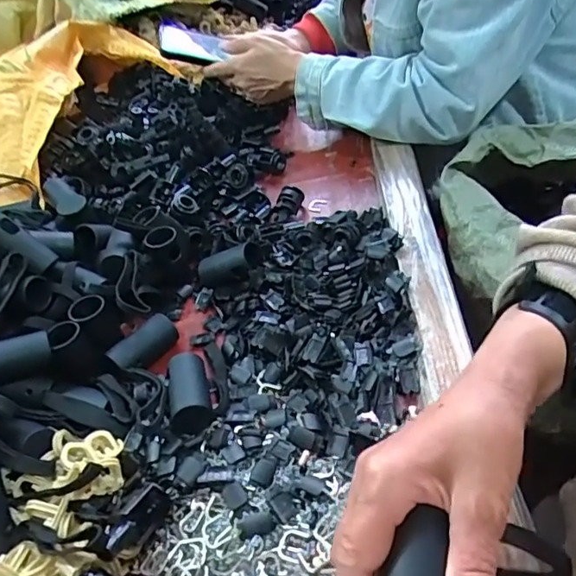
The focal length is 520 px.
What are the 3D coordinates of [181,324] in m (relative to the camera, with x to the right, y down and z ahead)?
(-0.102, 0.035, 0.505)

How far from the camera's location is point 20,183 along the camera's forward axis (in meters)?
0.627

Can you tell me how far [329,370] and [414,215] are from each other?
0.200 meters

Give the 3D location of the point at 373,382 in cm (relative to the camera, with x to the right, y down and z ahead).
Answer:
(6.5, 7.2, 39.2)

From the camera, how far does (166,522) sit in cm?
35.9

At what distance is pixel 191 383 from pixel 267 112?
476 millimetres

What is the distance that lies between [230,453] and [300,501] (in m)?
0.062

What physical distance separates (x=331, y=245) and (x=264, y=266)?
0.066 m

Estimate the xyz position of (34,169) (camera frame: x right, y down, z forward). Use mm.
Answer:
(-292, -136, 617)

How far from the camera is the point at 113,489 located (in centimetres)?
37.7

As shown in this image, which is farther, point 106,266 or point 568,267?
point 106,266

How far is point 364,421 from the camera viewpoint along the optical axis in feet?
1.245

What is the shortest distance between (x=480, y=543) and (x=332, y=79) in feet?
1.799

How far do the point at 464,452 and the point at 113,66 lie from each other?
853 millimetres

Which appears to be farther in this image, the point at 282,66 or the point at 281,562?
the point at 282,66

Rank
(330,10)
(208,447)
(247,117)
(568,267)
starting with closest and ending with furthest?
(568,267), (208,447), (247,117), (330,10)

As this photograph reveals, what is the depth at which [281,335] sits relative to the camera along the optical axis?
43.0 centimetres

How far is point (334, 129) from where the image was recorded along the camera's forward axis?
0.692 meters

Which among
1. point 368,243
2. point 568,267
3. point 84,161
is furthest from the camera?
point 84,161

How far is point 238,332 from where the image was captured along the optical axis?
0.465 metres

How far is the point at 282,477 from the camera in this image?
0.354m

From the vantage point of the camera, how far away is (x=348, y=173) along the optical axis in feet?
2.104

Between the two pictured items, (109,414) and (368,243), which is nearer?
(109,414)
